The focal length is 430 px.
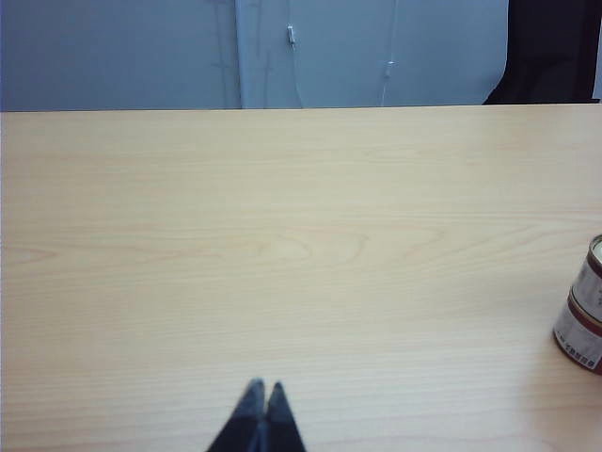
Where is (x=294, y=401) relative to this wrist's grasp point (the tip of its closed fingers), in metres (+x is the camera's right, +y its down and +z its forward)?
(0.001, 0.064, 0.155)

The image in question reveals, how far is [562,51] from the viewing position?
1.36 metres

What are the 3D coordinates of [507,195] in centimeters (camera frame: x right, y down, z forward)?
(21.4, -3.4, 46.4)

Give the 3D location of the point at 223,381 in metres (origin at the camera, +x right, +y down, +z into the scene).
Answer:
(-0.052, 0.094, 0.261)

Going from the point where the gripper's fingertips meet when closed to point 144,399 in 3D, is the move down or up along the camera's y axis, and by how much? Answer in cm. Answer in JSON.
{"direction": "down", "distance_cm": 6.3}

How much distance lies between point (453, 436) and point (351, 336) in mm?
86

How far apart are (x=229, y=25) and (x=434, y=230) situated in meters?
1.60

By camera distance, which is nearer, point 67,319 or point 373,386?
point 373,386

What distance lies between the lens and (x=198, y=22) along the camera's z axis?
169.4 cm

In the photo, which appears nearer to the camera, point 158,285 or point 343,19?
point 158,285

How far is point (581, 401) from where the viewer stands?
0.25m

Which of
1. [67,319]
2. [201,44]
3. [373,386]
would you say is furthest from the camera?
[201,44]

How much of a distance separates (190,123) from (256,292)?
0.39 m

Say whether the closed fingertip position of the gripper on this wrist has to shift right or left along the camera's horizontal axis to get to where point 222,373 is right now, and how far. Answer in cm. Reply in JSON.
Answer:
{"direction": "left", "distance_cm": 4.5}

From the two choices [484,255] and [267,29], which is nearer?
[484,255]

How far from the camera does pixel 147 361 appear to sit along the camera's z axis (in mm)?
273

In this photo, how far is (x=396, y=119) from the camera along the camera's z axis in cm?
67.1

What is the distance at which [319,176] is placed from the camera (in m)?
0.50

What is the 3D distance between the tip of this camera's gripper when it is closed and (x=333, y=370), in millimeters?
183

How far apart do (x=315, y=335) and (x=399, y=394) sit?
0.219ft

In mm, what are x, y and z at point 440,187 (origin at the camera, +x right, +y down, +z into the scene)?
(147, -44, 476)

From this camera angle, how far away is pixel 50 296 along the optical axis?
32.3 cm

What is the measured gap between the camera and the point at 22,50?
1.63m

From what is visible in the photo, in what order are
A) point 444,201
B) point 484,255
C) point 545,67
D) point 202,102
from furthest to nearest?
point 202,102
point 545,67
point 444,201
point 484,255

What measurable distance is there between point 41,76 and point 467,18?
5.742ft

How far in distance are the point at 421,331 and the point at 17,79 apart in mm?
1965

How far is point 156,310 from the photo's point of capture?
311 millimetres
